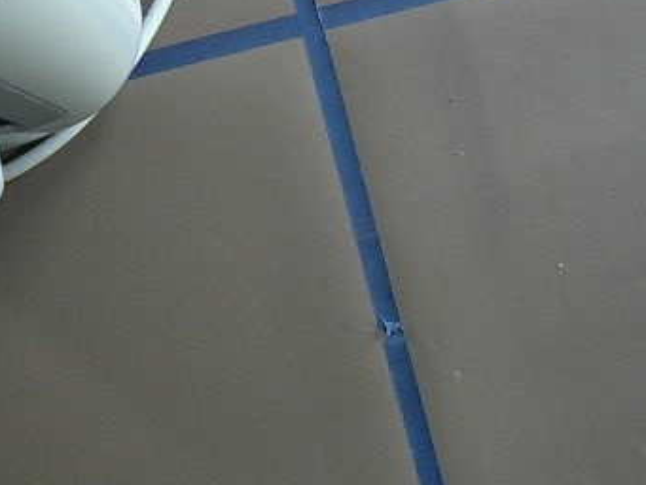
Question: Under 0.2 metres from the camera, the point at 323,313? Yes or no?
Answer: No.

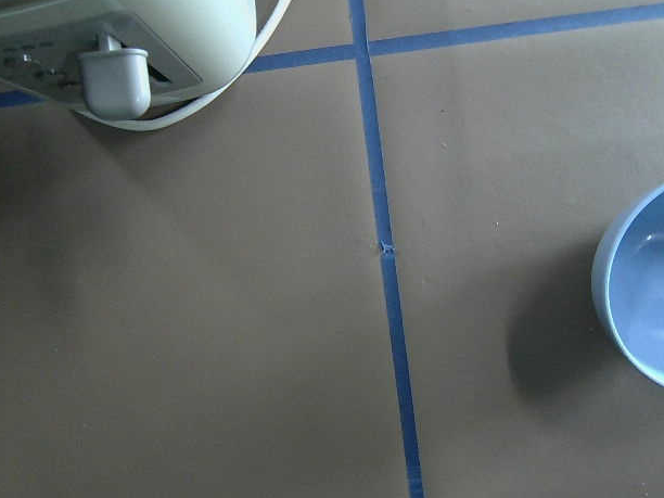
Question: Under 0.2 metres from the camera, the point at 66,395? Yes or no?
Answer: No.

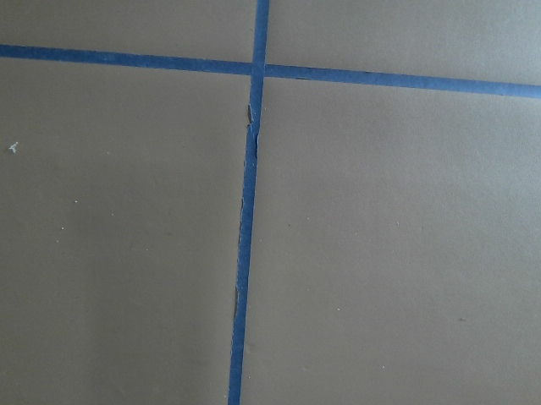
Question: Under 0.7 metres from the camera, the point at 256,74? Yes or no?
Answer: Yes.

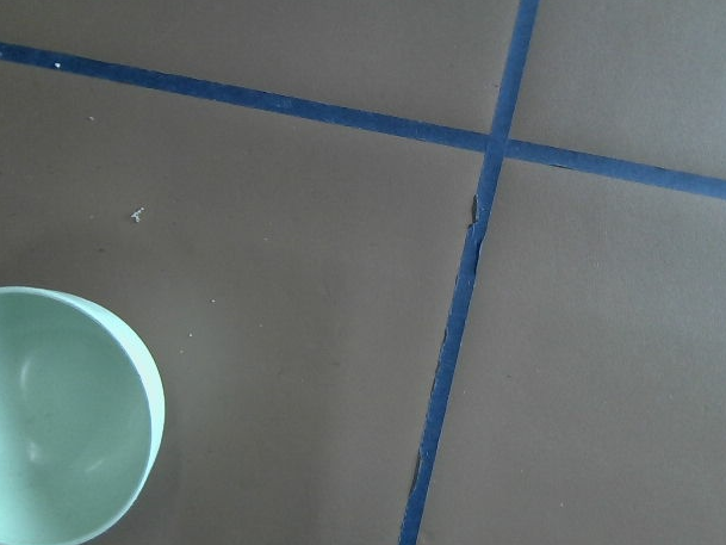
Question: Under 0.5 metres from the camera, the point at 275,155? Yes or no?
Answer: Yes.

